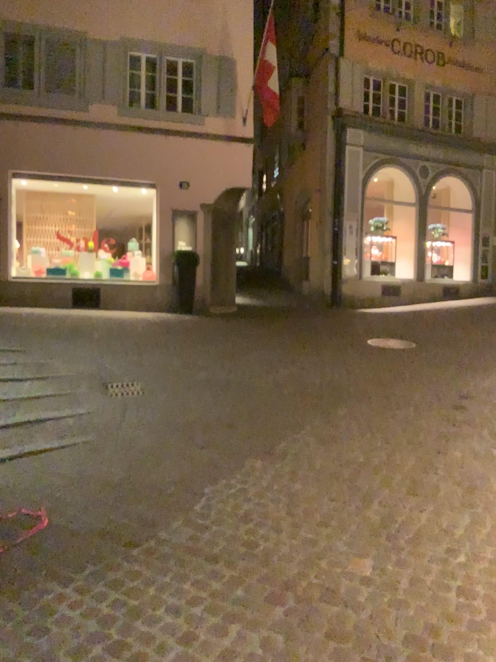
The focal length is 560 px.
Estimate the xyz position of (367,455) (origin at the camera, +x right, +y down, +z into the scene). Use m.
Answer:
(0.89, 0.98, 4.14)

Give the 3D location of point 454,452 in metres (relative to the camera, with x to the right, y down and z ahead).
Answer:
(1.55, 0.96, 4.14)

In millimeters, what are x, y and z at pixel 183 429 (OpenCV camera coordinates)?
(-532, 882, 4645)

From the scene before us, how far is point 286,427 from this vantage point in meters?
4.75

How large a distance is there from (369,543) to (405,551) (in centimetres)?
19

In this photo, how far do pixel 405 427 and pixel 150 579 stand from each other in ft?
9.05

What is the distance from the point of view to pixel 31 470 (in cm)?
379

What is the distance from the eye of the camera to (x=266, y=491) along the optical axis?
3.57 meters

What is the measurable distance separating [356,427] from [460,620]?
2449mm

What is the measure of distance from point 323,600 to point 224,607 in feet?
1.44

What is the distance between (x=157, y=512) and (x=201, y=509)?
10.2 inches

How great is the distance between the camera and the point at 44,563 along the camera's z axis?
9.06 ft

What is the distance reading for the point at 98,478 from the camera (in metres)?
3.71

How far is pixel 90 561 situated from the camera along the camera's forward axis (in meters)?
2.78

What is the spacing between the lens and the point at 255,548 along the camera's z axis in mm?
2900

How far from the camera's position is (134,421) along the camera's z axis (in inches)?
188

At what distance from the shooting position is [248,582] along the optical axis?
2.62 metres
